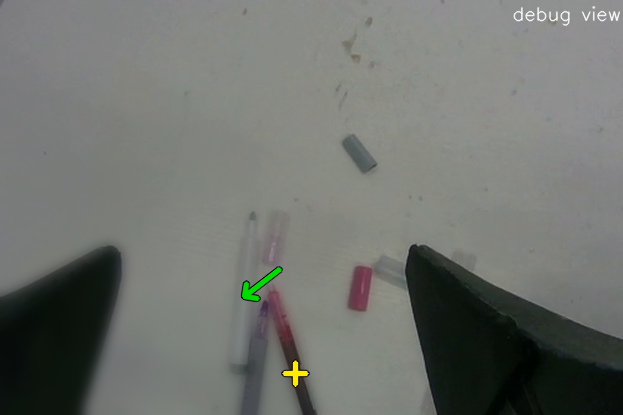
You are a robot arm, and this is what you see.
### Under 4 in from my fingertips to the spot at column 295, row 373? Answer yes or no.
No

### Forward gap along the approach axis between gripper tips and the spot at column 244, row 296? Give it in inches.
3.2 in

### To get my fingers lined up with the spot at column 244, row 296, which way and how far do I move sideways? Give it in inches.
Left by 1.1 in

